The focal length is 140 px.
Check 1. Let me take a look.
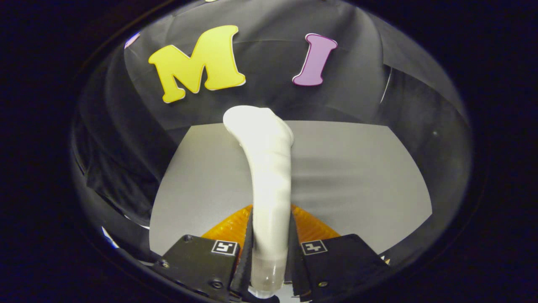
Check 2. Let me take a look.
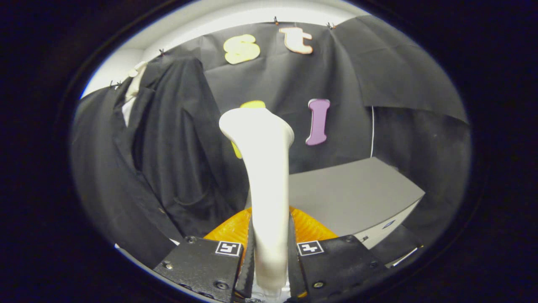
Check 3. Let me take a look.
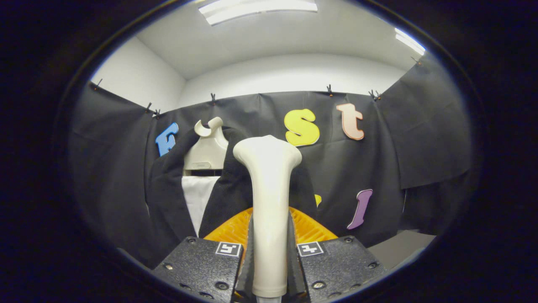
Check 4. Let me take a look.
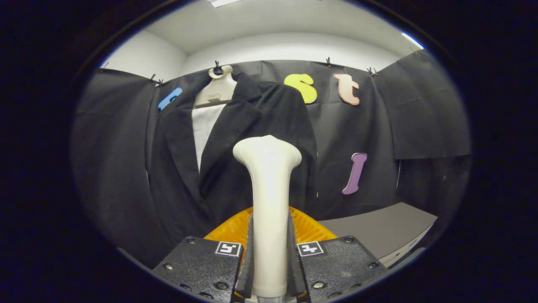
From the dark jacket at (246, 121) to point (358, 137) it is 720 mm.
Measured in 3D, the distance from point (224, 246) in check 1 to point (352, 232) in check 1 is 140 mm.
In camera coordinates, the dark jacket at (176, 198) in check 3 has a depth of 196 mm.
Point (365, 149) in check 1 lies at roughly 206 mm from the camera.
